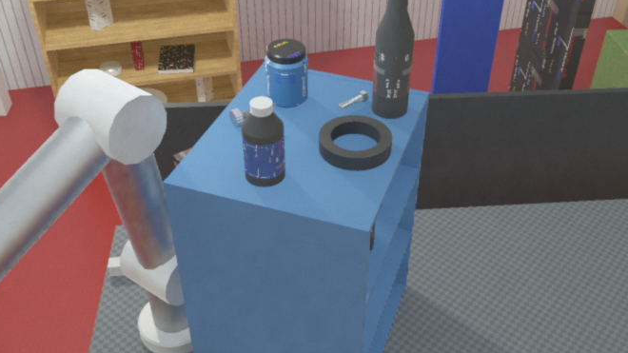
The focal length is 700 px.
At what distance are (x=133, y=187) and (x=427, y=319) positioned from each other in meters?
0.668

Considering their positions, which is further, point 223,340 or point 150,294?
point 150,294

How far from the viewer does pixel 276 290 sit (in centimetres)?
106.9

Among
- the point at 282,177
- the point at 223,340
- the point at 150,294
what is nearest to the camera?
the point at 282,177

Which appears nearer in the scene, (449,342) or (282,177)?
(282,177)

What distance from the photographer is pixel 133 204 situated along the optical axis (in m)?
1.134

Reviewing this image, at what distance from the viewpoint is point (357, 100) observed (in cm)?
116.1

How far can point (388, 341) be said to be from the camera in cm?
139.0

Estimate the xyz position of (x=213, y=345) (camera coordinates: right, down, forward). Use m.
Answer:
(-0.173, 0.293, 1.219)

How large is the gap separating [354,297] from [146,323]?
54.8 centimetres

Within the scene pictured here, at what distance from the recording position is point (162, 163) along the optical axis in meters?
1.787

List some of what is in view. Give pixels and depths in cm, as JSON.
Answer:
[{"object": "bolt", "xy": [360, 97], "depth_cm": 116.3}, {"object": "bottle", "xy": [393, 52], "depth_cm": 105.7}, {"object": "jar", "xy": [286, 72], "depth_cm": 111.0}]

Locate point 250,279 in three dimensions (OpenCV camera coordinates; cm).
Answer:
(-9.6, 15.7, 107.3)

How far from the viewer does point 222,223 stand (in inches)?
40.06

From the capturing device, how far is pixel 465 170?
187.4 centimetres

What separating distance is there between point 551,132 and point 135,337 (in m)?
1.145

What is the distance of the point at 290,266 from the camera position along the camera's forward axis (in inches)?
40.32

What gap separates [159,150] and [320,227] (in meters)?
0.909
